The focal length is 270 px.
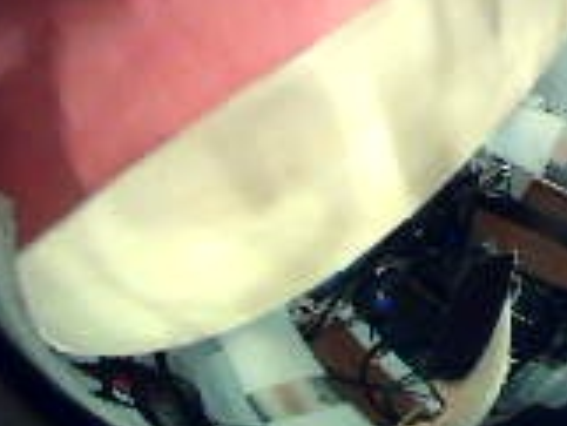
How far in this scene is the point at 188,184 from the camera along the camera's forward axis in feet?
0.593

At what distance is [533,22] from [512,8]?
0.264ft

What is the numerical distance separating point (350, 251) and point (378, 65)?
7.73 inches

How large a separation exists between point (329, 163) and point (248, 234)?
8.2 cm

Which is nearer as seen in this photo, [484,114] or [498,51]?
[498,51]

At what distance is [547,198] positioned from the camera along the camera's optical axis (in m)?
1.120

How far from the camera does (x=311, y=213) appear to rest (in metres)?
0.234

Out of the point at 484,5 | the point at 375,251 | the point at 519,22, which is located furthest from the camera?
the point at 375,251

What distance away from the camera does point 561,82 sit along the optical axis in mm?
691

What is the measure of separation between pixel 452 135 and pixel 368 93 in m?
0.137

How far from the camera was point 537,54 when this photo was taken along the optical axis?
0.752 ft

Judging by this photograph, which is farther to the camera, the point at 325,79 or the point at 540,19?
the point at 540,19

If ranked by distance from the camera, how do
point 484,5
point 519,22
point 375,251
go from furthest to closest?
point 375,251, point 519,22, point 484,5

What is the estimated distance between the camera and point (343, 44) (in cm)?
13.9

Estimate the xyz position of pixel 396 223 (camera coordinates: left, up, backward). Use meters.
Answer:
(-0.116, -0.019, -0.299)

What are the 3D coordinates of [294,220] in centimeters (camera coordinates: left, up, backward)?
(-0.8, -0.5, -23.2)

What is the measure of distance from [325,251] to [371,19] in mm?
213

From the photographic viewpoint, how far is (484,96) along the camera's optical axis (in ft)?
0.748

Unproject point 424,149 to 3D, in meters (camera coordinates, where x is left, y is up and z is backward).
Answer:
(-0.131, 0.050, -0.238)

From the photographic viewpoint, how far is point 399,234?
412mm

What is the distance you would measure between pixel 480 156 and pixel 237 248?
0.375 m

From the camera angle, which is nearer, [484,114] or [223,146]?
[223,146]

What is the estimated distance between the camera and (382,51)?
15.0 cm
